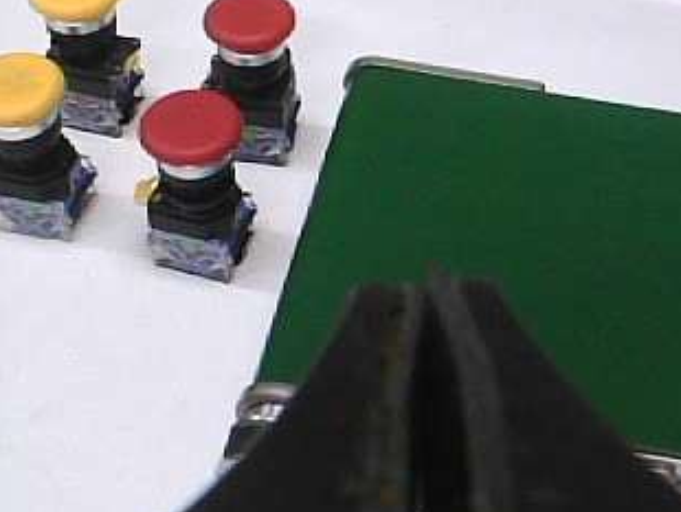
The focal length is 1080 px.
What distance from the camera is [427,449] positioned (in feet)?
0.36

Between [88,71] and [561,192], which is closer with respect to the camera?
[561,192]

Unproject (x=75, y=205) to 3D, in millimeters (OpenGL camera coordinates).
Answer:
(-108, 21, -456)

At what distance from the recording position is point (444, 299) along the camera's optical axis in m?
0.11

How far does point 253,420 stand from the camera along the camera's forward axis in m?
0.33

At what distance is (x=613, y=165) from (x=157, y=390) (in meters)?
0.19

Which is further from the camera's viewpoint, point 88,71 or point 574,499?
point 88,71

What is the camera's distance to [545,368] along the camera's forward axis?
9.2 centimetres

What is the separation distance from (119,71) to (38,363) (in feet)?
0.43

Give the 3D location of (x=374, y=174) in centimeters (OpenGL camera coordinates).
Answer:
(1.2, 2.9, -39.6)

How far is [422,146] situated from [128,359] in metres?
0.14

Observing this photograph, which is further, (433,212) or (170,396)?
(170,396)

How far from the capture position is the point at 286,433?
8.4cm

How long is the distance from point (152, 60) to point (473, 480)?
0.48 metres

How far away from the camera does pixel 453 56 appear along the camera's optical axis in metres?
0.54

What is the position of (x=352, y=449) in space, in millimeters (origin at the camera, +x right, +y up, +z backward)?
(1, -14, -81)

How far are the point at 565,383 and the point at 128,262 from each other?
382 millimetres

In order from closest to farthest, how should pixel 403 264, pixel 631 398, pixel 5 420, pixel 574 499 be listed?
pixel 574 499 < pixel 631 398 < pixel 403 264 < pixel 5 420

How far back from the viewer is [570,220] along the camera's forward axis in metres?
0.38

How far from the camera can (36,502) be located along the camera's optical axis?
15.56 inches

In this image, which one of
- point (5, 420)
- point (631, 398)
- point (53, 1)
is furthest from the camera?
point (53, 1)

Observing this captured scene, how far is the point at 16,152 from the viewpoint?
0.42 m

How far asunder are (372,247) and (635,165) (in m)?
0.11
